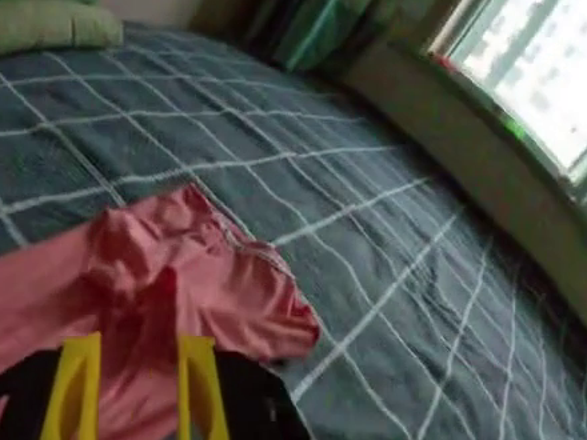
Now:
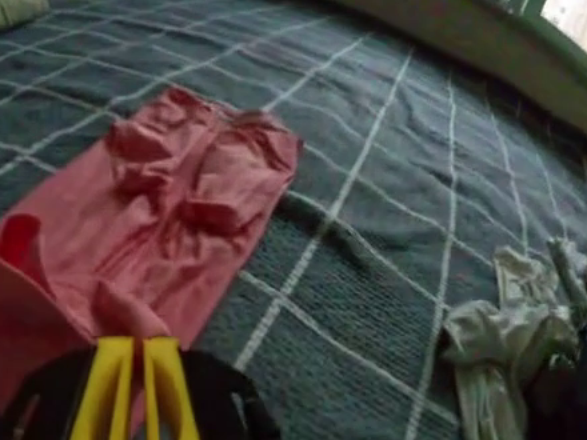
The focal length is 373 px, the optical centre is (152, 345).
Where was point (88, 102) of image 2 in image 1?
[99, 169]
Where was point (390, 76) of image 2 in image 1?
[428, 234]
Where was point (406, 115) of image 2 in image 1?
[427, 283]
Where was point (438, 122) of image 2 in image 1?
[457, 298]
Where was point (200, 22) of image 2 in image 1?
[263, 112]
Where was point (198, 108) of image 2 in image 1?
[205, 220]
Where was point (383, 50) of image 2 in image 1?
[433, 200]
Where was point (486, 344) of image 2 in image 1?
out of view
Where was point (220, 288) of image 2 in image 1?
out of view
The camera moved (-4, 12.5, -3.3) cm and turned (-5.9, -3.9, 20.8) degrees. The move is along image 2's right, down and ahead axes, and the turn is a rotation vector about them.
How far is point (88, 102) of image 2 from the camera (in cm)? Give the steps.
Match in image 1: (99, 169)
Lens distortion: too large to triangulate
Depth ~ 54.8 cm
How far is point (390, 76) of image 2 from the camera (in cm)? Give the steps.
Match in image 1: (428, 234)
Lens distortion: too large to triangulate
Depth ~ 82.0 cm
